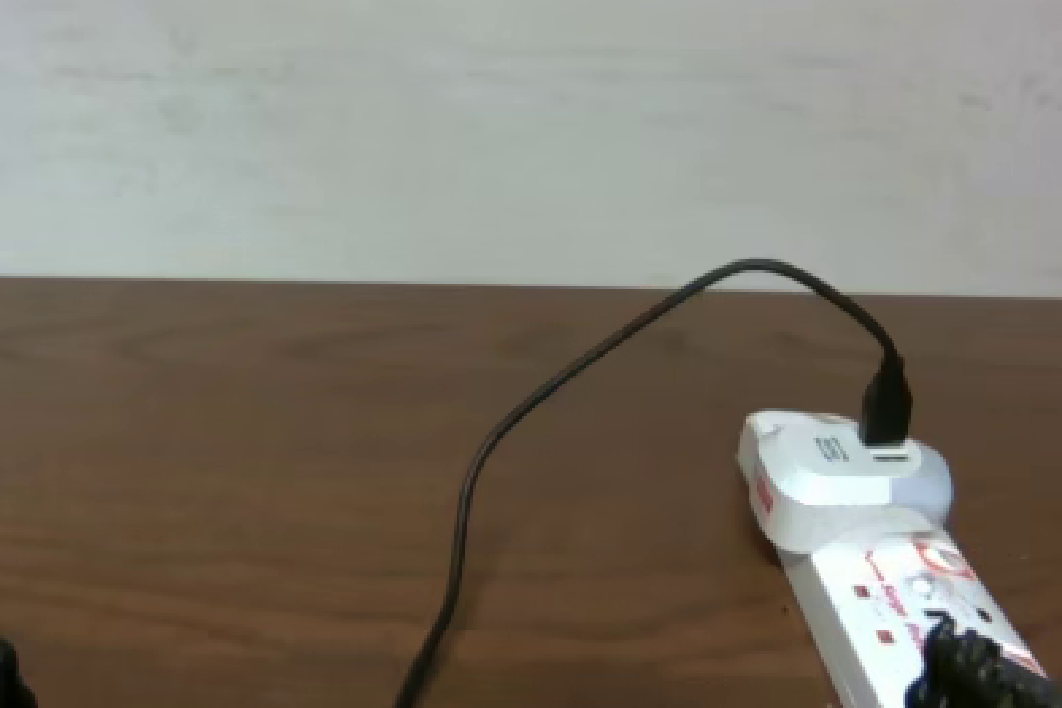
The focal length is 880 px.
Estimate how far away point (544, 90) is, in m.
0.549
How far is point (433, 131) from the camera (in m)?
0.565
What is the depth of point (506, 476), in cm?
41.9
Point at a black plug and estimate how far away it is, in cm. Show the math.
Location: (885, 422)
Edges: (881, 444), (893, 358)
Size in the image = √((893 - 881)² + (444 - 358)²) = 87 px
Actual size ≈ 3.3 cm
Depth = focal length × actual size / size in the image = 880 × 3.3 / 87 = 33.4 cm
